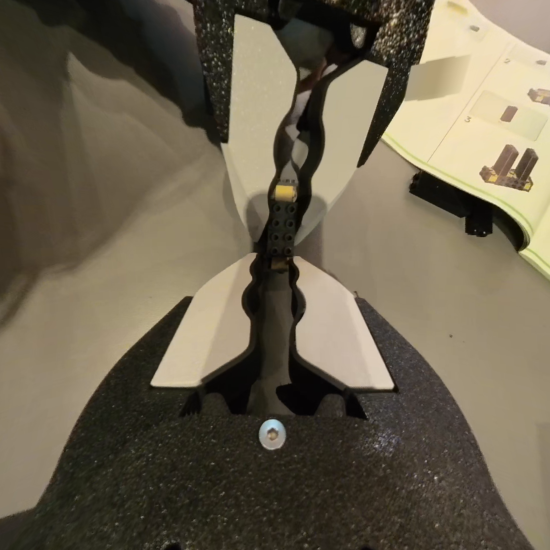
the point at column 518, row 379 camera depth = 17.5 cm
camera-nearest of the point at column 268, row 21 and the point at column 441, row 435 = The point at column 441, row 435
the point at column 105, row 140 distance to camera = 15.0 cm
the point at column 433, row 29 depth from viewpoint = 20.4 cm
